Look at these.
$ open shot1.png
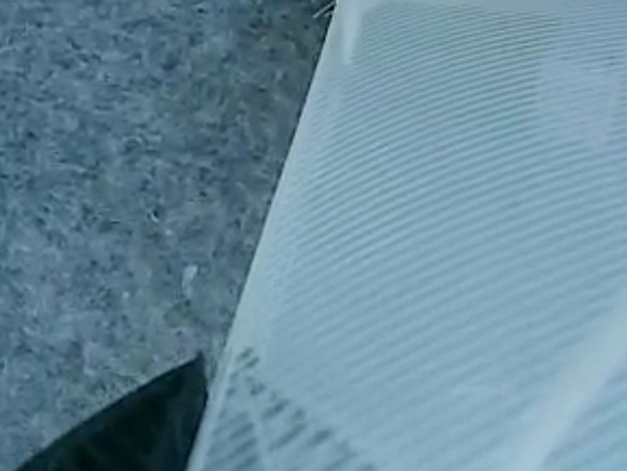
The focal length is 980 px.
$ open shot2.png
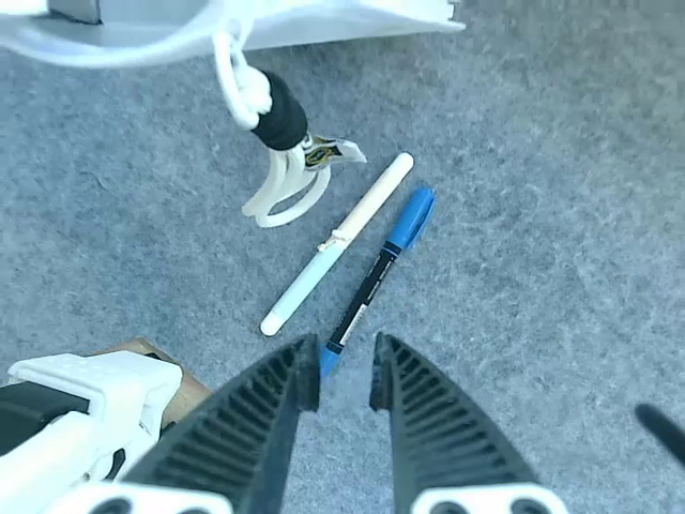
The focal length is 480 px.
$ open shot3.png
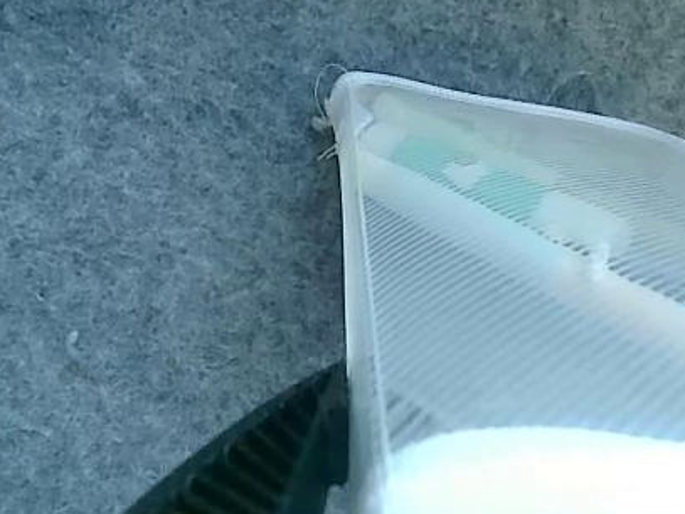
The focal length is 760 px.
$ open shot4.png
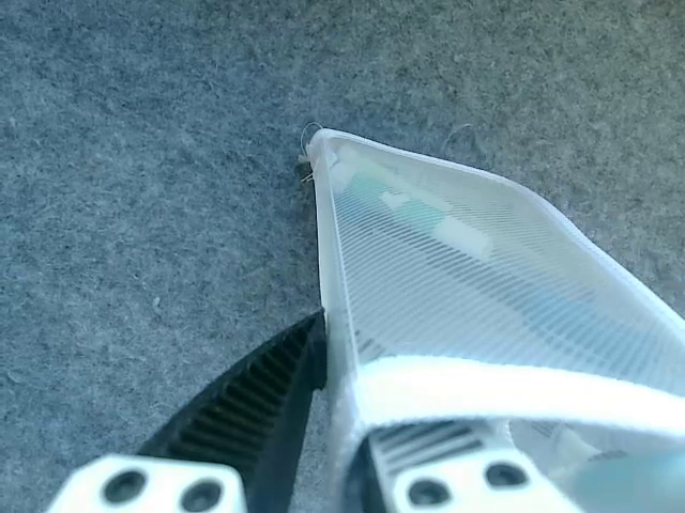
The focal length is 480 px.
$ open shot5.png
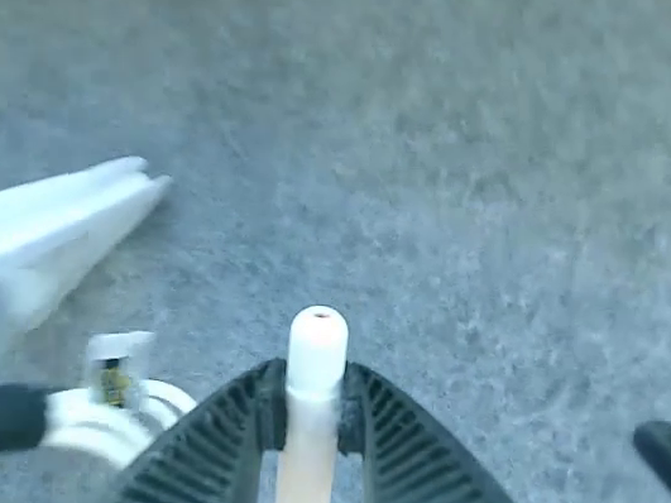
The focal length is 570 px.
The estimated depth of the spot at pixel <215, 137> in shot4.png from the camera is 27.9 cm.
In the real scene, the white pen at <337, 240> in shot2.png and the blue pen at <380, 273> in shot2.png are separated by 3.4 cm, point to point.
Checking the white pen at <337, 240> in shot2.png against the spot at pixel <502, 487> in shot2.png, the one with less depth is the spot at pixel <502, 487> in shot2.png.
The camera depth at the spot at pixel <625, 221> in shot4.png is 32.9 cm.
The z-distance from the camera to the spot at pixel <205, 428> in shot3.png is 25.9 cm.
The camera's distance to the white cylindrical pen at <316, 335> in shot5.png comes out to 11.7 cm.
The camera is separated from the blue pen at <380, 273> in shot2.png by 29.9 cm.
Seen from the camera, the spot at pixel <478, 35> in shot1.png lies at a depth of 25.1 cm.
